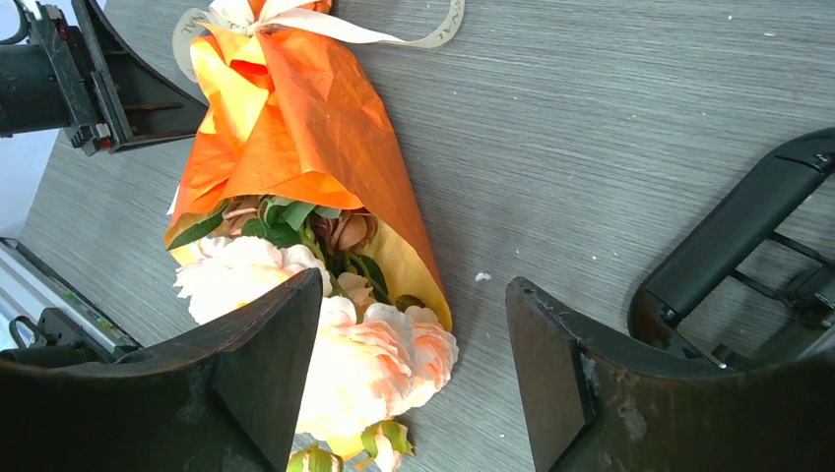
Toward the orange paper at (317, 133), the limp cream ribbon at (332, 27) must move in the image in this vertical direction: down.
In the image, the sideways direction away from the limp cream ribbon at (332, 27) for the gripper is right.
